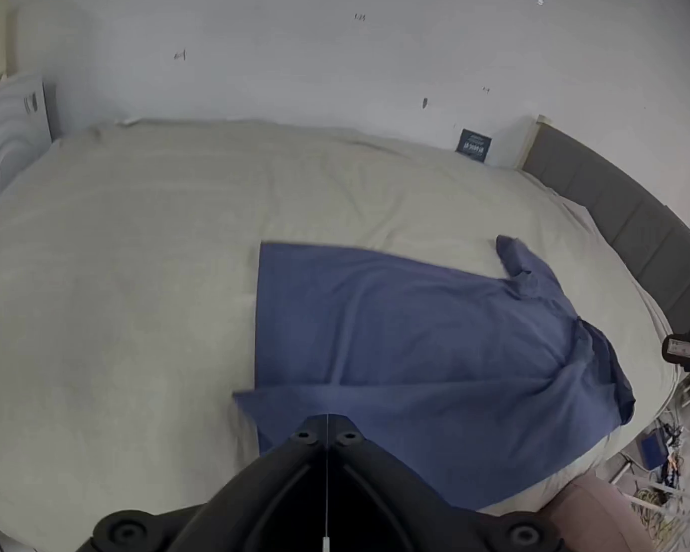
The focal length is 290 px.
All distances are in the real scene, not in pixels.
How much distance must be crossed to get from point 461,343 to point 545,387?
149 mm

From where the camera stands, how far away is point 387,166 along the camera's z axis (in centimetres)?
74.4

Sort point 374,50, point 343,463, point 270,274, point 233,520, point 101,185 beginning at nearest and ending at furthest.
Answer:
point 233,520, point 343,463, point 270,274, point 101,185, point 374,50

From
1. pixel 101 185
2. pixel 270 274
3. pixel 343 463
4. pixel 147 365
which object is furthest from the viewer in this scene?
pixel 101 185

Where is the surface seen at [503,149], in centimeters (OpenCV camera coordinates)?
(80.3, -63.9, 122.1)

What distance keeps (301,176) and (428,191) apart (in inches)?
12.42

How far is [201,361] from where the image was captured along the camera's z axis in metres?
0.26

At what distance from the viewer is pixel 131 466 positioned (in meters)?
0.16

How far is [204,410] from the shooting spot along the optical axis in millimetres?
224

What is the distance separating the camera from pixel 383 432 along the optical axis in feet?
0.81

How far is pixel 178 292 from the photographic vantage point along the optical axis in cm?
30.9

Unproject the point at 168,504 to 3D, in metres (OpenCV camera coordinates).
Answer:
(-0.144, 0.189, 0.154)

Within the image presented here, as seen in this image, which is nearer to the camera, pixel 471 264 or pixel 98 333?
pixel 98 333

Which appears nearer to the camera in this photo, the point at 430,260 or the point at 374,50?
the point at 430,260

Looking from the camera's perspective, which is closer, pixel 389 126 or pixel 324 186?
pixel 324 186

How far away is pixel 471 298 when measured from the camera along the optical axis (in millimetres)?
423

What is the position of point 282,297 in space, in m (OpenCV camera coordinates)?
(-0.076, 0.026, 0.338)

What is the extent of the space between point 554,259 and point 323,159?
64.1cm

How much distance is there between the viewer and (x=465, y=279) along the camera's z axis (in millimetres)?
450

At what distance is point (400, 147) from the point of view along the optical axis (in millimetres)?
934

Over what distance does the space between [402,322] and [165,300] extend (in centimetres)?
29.4

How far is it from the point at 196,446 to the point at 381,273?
0.32 meters

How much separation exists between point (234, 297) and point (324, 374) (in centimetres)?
14.3
